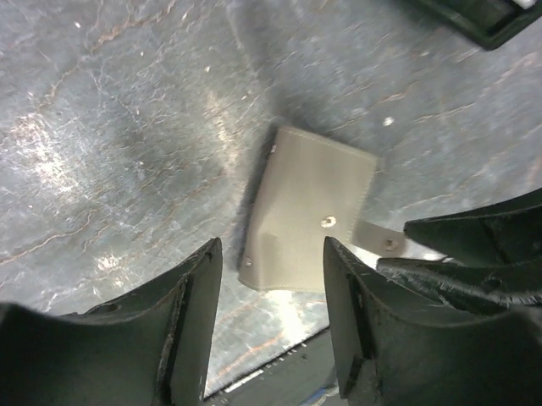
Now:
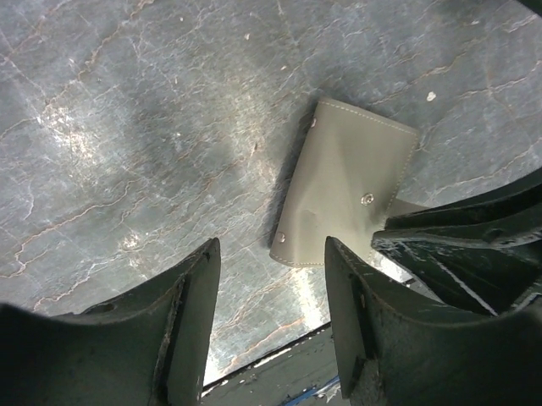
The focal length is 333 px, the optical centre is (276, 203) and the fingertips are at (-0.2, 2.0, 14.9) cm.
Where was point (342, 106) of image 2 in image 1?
[300, 133]
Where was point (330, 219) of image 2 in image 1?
[294, 242]
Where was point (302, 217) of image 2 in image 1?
[267, 241]
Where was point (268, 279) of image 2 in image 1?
[236, 302]
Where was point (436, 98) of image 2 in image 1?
[393, 123]
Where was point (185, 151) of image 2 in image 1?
[149, 179]
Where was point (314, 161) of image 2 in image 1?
[276, 186]
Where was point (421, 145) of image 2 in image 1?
[381, 168]
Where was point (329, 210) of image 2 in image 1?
[293, 233]
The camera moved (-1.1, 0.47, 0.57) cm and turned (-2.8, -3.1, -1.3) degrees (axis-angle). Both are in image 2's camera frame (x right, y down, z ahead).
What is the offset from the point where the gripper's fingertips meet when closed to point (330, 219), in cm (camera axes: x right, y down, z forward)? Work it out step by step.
Match in image 1: (294, 242)
Lens distortion: small
Without the rotation = (294, 242) rotated by (2.8, 3.1, 1.3) degrees = (311, 226)
Disparity in x = 311 - 330 = -19 px
Pixels from centre = 311 - 276 = 35 px
Depth = (focal length * move right - pixels from centre * move ahead) / disparity = (333 * (-1.1) - 35 * 0.57) / (-19) = (-366.3 - 19.95) / (-19) = -386.25 / (-19) = 20.3 cm
Right of the camera = (x - centre x) * depth / focal length = (330 - 276) * 20.3 / 333 = 3.3 cm
Down from the camera = (y - centre y) * depth / focal length = (219 - 203) * 20.3 / 333 = 1.0 cm
Offset = (right, down, depth) - fingertips = (3.3, 1.0, 20.3) - (-0.2, 2.0, 14.9) = (3.5, -1.0, 5.4) cm
Between the fingers? no
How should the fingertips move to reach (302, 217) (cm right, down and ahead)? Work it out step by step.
Match in image 1: (267, 241)
Lens distortion: small
Without the rotation = (267, 241) rotated by (2.8, 3.1, 1.3) degrees = (284, 225)
Disparity in x = 284 - 302 = -18 px
Pixels from centre = 284 - 276 = 8 px
Depth = (focal length * move right - pixels from centre * move ahead) / disparity = (333 * (-1.1) - 8 * 0.57) / (-18) = (-366.3 - 4.56) / (-18) = -370.86 / (-18) = 20.6 cm
Right of the camera = (x - centre x) * depth / focal length = (302 - 276) * 20.6 / 333 = 1.6 cm
Down from the camera = (y - centre y) * depth / focal length = (217 - 203) * 20.6 / 333 = 0.9 cm
Offset = (right, down, depth) - fingertips = (1.6, 0.9, 20.6) - (-0.2, 2.0, 14.9) = (1.8, -1.1, 5.7) cm
Between the fingers? no
